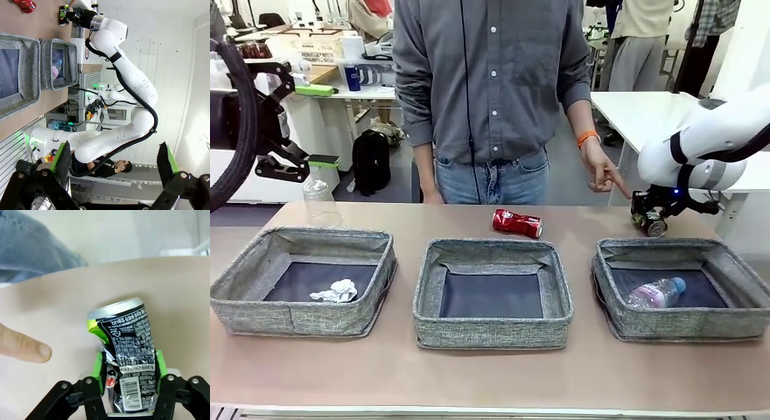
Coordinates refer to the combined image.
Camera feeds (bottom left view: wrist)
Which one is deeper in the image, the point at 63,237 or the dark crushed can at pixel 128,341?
the point at 63,237
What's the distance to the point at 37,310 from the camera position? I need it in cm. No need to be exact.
about 18 cm
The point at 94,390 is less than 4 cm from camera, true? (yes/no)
no
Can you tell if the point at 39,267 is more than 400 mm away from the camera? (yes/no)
yes
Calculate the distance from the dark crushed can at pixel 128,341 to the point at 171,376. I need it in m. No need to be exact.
about 0.04 m
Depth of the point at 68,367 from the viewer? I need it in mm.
about 181 mm
